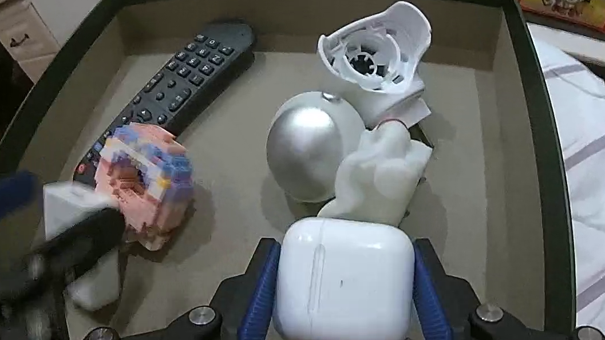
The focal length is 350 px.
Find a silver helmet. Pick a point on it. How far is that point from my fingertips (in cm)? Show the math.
Where the fingertips would meet: at (345, 258), depth ≈ 12.9 cm
Silver helmet: at (309, 146), depth ≈ 13.6 cm
Ahead = object depth − fingertip depth = 13.6 − 12.9 = 0.7 cm
Right of the fingertips ≈ -1.4 cm
Down from the fingertips ≈ -4.2 cm
Straight-line distance = √(ahead² + right² + down²) = √(0.7² + (-1.4)² + (-4.2)²) = 4.5 cm
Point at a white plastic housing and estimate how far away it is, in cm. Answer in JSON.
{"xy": [378, 55], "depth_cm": 15.7}
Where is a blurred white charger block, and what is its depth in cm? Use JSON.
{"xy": [69, 204], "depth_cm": 10.8}
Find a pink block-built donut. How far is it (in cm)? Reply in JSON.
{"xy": [149, 181], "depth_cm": 13.9}
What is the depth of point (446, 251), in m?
0.147
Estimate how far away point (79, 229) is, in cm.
9.2
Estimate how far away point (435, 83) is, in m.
0.198
